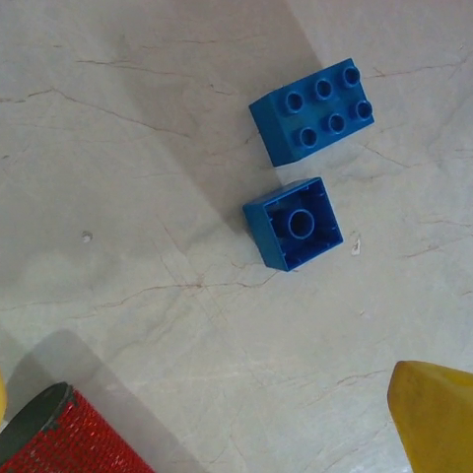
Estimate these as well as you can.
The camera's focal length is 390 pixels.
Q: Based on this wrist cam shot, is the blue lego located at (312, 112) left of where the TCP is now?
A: No
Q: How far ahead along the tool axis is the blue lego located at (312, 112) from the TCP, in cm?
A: 10.8
